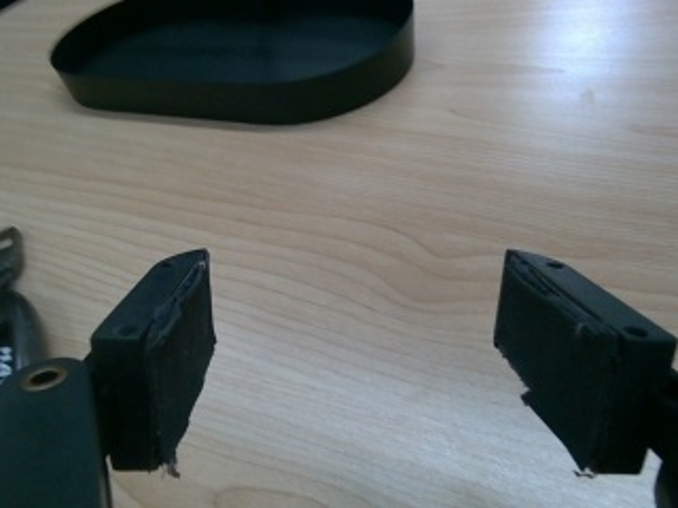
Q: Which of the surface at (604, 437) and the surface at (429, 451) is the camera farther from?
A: the surface at (429, 451)
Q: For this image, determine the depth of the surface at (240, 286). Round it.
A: 21 cm
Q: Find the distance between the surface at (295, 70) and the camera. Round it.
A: 33 cm
